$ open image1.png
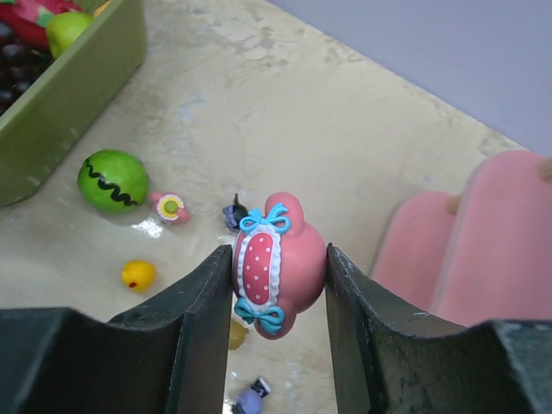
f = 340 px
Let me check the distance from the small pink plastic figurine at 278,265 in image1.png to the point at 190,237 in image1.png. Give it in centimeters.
38.8 cm

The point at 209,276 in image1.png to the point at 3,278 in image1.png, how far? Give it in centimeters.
45.5 cm

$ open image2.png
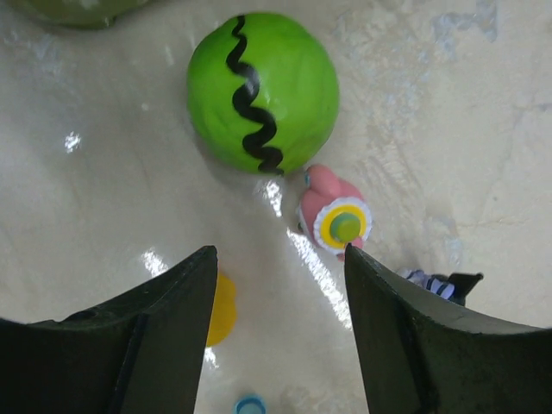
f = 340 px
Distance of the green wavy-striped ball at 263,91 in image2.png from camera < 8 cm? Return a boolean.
False

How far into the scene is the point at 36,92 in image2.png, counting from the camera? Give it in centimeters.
20.4 cm

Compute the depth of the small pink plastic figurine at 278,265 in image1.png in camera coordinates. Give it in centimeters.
12.0 cm

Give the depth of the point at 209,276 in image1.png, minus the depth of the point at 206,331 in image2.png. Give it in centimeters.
-2.4 cm

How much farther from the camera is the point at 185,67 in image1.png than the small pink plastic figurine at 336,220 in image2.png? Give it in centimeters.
37.1 cm

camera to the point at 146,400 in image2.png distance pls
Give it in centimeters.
7.5 cm

